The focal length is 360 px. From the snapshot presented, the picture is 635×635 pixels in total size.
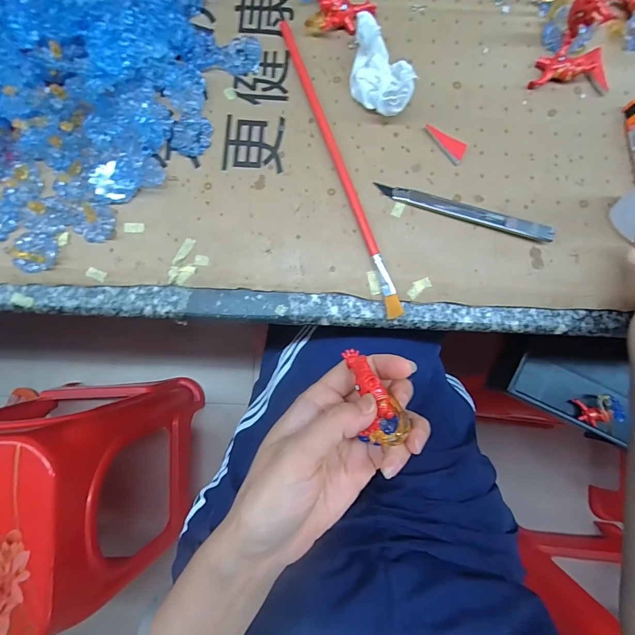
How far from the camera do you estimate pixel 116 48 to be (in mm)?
272

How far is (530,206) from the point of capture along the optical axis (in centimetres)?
29.2

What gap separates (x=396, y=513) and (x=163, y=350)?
895 millimetres

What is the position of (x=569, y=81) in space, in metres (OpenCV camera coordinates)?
(0.211, -0.198, 0.306)

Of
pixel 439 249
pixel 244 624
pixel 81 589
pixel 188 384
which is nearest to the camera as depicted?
pixel 244 624

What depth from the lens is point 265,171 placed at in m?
0.29

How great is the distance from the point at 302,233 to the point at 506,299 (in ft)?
0.54

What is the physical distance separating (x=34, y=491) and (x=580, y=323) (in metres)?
0.68

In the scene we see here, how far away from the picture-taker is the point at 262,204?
0.29 meters

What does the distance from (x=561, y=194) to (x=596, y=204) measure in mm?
28

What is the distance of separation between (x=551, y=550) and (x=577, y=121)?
0.91 meters

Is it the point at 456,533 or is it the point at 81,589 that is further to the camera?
the point at 81,589

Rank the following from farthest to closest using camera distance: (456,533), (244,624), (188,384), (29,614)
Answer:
1. (188,384)
2. (29,614)
3. (456,533)
4. (244,624)

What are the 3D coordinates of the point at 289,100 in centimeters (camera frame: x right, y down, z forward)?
(-2.3, -18.0, 30.3)

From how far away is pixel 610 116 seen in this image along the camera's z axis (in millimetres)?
301

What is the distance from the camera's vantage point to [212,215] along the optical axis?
0.29 meters

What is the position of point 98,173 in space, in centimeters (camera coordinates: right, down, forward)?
(-16.8, -11.1, 28.0)

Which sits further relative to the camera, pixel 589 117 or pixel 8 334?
pixel 8 334

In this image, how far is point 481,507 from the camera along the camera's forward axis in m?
0.39

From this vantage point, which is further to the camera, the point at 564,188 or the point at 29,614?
the point at 29,614

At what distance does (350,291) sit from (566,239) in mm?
175

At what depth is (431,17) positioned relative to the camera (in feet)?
1.03

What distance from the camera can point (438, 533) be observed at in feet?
1.14
